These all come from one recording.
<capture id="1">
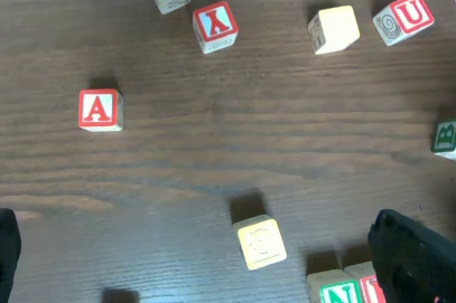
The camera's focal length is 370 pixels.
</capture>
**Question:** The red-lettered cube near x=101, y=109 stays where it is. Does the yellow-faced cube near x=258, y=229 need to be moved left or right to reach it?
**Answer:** left

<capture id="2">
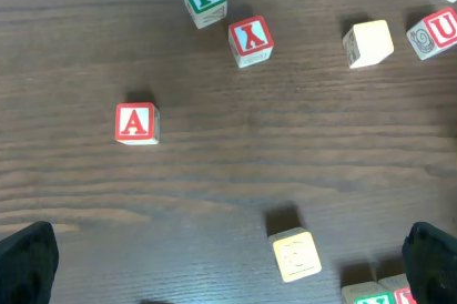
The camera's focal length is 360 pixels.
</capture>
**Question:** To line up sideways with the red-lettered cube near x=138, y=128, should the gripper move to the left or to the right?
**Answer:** left

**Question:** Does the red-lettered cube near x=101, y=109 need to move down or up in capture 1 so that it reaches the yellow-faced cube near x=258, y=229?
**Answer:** down

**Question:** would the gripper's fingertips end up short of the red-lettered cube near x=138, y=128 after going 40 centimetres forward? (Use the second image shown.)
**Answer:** No.

